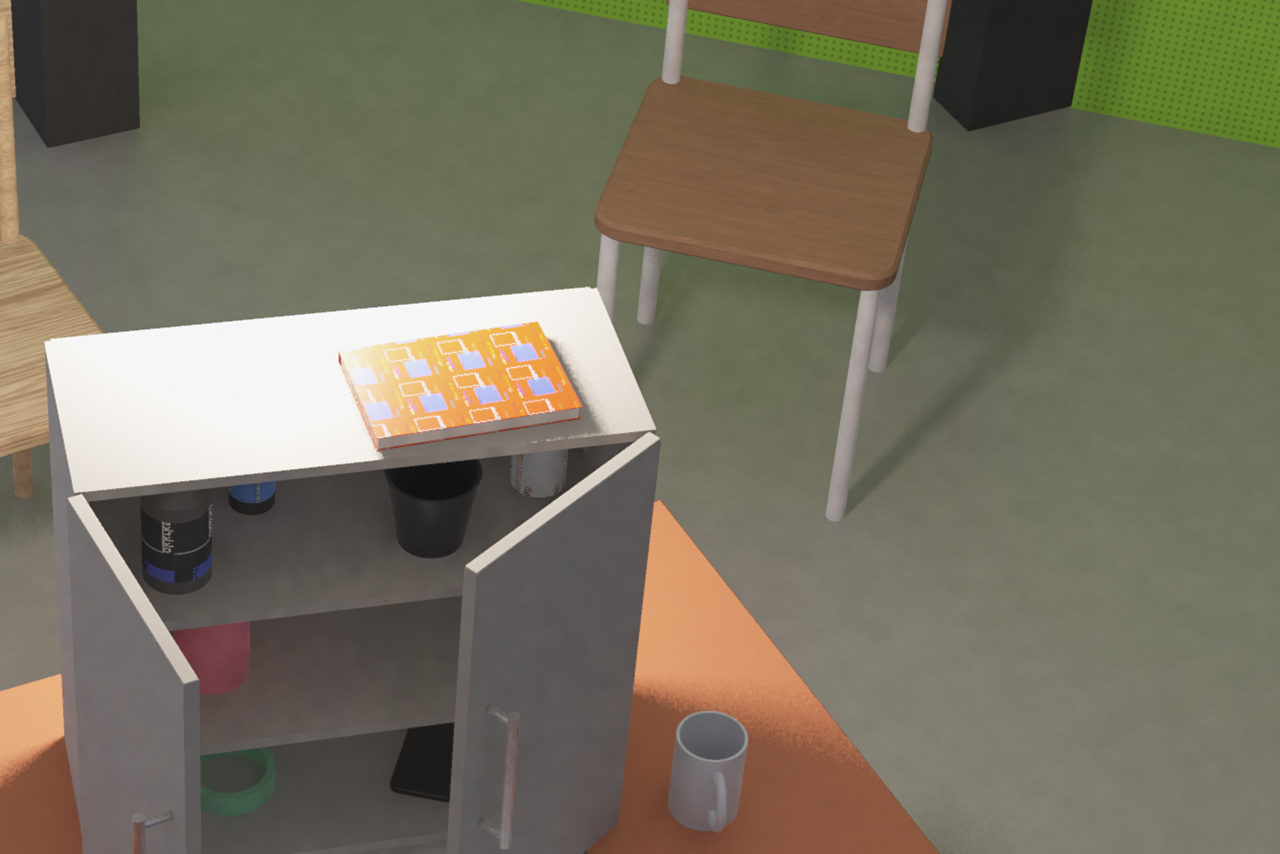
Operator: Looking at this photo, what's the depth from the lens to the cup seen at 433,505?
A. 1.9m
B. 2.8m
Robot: B
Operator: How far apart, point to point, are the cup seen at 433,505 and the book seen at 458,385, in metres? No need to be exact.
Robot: 0.1m.
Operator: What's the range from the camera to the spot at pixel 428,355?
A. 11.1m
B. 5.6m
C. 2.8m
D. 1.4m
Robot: C
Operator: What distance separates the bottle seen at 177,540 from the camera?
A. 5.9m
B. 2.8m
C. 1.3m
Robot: B
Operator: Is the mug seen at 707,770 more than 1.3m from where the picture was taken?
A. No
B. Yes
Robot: B
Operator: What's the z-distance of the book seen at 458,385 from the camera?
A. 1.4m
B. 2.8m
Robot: B
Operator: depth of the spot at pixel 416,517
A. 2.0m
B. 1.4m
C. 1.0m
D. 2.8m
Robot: D
